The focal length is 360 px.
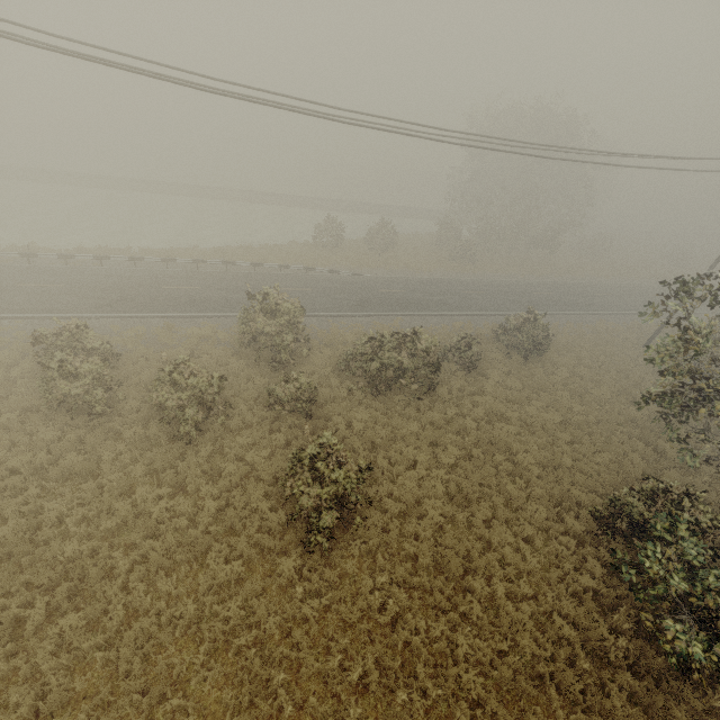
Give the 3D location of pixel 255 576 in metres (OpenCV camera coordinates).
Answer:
(-2.80, 5.82, 9.67)

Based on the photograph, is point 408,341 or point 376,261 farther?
point 376,261

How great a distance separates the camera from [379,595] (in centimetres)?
951

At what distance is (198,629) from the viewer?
862cm

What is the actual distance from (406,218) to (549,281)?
2789 cm

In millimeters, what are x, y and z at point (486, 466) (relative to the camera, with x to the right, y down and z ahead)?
(4801, 4033, 13656)

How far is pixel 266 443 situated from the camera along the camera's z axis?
13.5 meters

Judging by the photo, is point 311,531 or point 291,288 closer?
point 311,531

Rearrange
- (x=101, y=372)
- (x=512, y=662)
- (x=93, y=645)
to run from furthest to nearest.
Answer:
(x=101, y=372), (x=512, y=662), (x=93, y=645)

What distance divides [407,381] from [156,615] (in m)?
11.3

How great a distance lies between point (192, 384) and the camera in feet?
40.4

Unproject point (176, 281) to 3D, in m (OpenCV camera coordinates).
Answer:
(-12.23, -5.20, 23.94)

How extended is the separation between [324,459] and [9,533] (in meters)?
8.23

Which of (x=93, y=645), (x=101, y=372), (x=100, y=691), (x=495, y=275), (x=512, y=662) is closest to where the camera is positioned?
(x=100, y=691)

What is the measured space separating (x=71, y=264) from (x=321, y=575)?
1050 inches

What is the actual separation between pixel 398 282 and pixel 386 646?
24943 mm

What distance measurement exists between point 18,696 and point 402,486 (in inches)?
407

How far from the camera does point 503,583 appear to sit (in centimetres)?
1015

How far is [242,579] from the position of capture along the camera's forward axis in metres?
9.67

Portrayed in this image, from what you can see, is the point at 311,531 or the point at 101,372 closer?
the point at 311,531

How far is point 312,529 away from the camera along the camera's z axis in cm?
976
